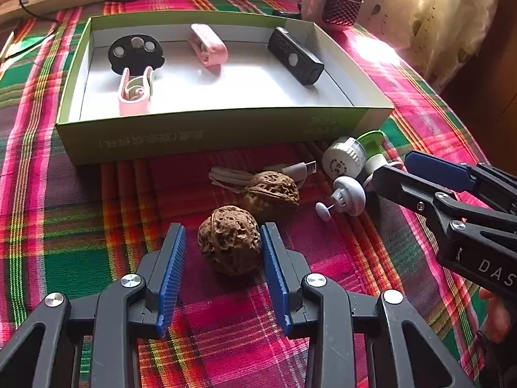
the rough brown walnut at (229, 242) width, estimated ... 1.0 inches
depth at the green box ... 5.7 inches
